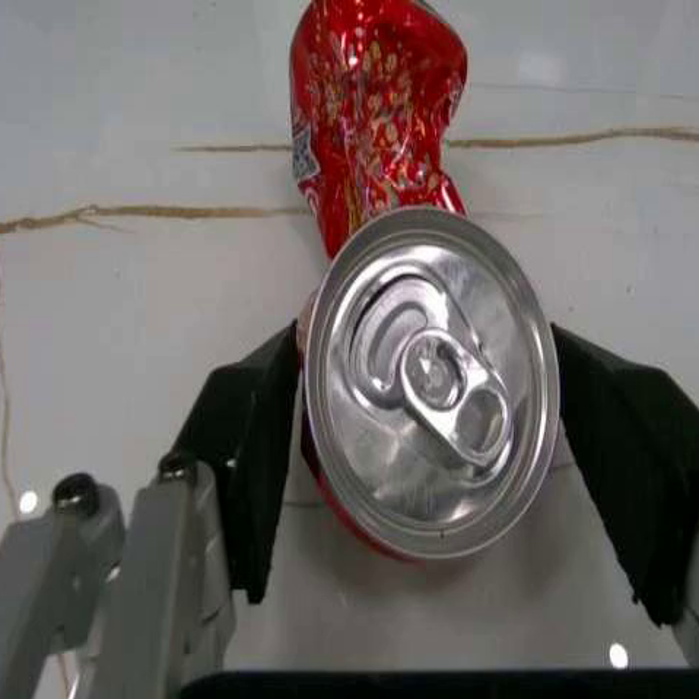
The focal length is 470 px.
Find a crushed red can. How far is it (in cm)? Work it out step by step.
Pixel: (377, 66)
Opposite edges: (292, 129), (444, 129)
Size in the image = 444 - 292 = 152 px
Actual size ≈ 4.7 cm
Distance from the camera = focal length * actual size / size in the image = 470 * 4.7 / 152 = 14.5 cm
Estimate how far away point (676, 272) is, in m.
0.15
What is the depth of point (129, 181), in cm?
17.2
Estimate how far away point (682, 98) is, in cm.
19.3
